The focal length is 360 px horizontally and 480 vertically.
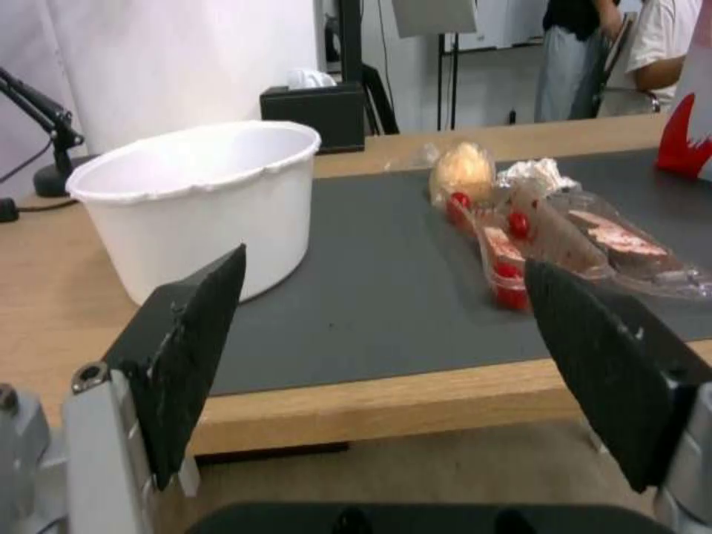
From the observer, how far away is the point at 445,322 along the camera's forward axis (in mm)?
287

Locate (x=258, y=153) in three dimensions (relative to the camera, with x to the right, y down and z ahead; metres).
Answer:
(-0.120, -0.104, 0.446)

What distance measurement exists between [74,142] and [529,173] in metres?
0.76

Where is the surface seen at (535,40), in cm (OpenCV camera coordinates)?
(135.1, -127.8, 270.3)

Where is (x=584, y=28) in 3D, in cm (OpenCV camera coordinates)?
(119.3, -93.2, 187.2)

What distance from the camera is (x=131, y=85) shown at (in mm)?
769

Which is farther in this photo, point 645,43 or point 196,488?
point 645,43

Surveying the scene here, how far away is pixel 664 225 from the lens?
0.39 metres

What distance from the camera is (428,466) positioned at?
1124mm

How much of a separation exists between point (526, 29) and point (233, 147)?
293.5 cm

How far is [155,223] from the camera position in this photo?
267 mm

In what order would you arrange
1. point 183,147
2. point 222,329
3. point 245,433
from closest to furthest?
point 222,329
point 245,433
point 183,147

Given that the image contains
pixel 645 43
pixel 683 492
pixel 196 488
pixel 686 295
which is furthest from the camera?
pixel 645 43

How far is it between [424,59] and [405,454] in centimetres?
245.5

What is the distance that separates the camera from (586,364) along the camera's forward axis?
0.310 ft

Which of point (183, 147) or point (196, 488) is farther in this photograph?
point (196, 488)

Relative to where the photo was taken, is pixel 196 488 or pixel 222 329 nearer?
pixel 222 329

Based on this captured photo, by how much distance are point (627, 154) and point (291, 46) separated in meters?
0.64

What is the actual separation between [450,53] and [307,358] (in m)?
2.83

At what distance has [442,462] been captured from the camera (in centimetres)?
113.4

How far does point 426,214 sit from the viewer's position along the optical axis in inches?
17.66

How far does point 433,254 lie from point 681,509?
0.30 m

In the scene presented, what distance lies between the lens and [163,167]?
0.42m
